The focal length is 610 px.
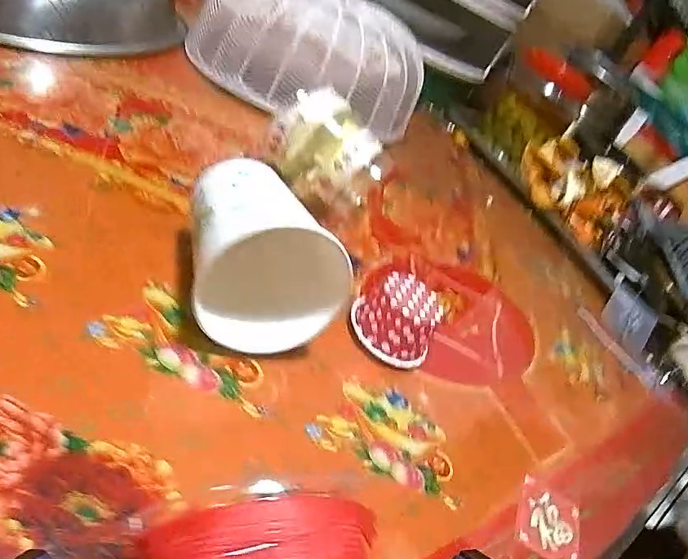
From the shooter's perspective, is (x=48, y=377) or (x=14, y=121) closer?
(x=48, y=377)

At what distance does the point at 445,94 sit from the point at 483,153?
0.10m

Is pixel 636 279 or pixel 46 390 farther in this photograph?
pixel 636 279

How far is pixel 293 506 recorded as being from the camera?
0.470 feet

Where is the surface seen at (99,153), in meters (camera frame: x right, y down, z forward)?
(-0.149, -0.084, 0.356)

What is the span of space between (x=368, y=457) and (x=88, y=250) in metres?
0.17

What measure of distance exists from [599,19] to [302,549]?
108.8 cm

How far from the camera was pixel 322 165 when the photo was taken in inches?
15.31

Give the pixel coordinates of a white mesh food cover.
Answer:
[299, 42]

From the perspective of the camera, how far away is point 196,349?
277mm

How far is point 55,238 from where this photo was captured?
11.26 inches

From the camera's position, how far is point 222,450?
24.4 cm

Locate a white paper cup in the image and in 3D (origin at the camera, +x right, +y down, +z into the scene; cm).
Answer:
(259, 263), at (-3.6, -0.7, 26.0)

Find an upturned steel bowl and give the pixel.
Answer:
(56,2)

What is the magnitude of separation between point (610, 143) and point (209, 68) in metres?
0.50

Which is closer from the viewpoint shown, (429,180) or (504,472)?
(504,472)

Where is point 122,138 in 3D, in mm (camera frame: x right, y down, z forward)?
(-142, -99, 379)

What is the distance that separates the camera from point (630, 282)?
58.8 cm

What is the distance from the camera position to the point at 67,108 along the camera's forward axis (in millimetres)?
379

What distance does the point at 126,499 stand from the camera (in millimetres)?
206
